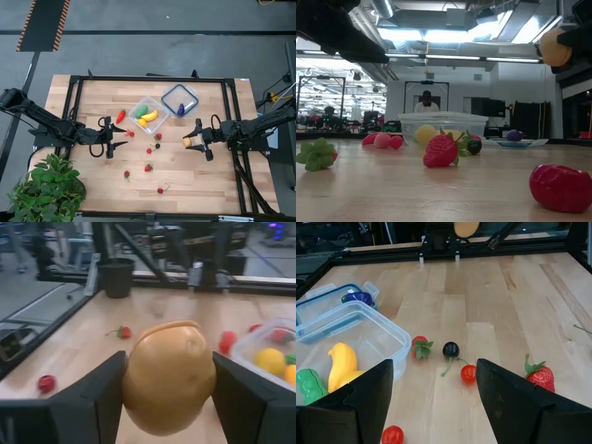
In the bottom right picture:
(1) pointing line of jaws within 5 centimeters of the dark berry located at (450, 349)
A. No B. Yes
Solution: A.
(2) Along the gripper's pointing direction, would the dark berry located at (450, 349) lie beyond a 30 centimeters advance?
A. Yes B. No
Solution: B.
